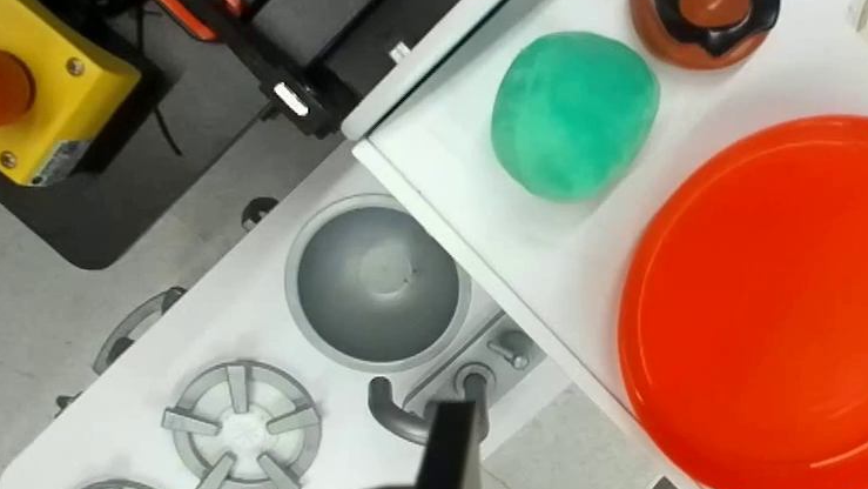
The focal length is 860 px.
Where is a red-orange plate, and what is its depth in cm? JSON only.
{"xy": [819, 317], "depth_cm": 40.5}
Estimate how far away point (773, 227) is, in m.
0.39
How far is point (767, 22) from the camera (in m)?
0.35
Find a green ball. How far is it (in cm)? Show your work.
Location: (578, 92)
Edges: (532, 193), (609, 38)
Span in the image = sqrt((609 - 532)^2 + (193 - 38)^2) = 173 px
Actual span: about 6.5 cm
Depth = focal length * actual span / span in the image = 860 * 6.5 / 173 = 32.3 cm
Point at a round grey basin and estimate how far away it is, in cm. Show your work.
Location: (379, 288)
Edges: (307, 223), (435, 356)
Span in the image = sqrt((435 - 307)^2 + (356 - 223)^2) = 185 px
Actual span: about 16.4 cm
Depth = focal length * actual span / span in the image = 860 * 16.4 / 185 = 76.2 cm
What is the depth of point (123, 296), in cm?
121.5
